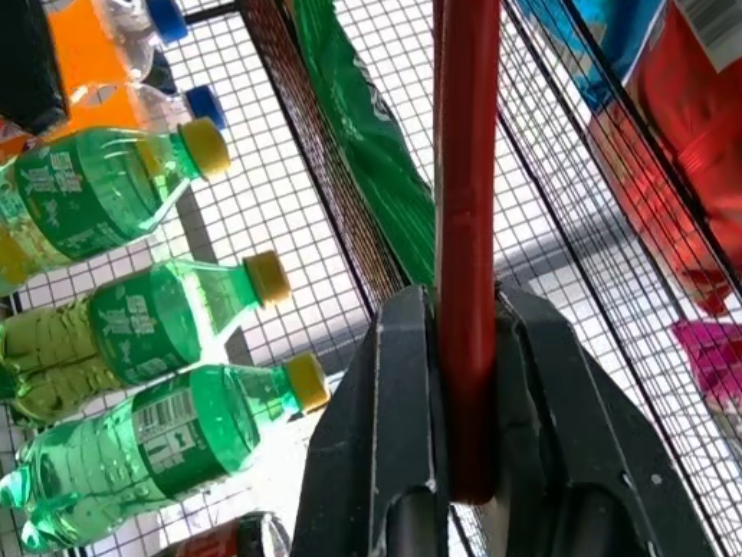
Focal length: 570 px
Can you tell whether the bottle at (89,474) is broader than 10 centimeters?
Nope
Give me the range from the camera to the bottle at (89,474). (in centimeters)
The depth is 27 centimeters.
